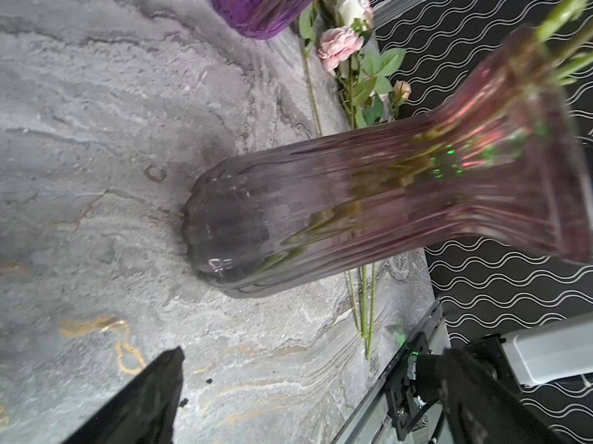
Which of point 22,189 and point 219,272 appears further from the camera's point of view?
point 219,272

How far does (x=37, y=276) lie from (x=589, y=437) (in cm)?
82.6

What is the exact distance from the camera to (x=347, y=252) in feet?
0.52

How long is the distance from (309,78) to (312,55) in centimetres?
5.6

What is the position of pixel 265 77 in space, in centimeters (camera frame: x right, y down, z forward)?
(-3.4, -15.3, 32.1)

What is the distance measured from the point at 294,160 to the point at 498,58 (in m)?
0.10

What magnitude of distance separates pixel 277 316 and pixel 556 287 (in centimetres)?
60.8

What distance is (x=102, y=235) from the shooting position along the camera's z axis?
175 millimetres

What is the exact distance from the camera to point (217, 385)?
0.706 feet

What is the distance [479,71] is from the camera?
107mm

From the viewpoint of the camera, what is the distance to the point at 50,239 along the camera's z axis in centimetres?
15.7

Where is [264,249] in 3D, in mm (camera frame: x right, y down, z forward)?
(-18, 14, 172)

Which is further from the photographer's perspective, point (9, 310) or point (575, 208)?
point (9, 310)

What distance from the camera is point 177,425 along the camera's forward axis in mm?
190

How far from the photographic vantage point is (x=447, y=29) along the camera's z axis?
0.68 metres

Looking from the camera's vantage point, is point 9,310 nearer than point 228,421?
Yes

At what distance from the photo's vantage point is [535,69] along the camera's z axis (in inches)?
3.47
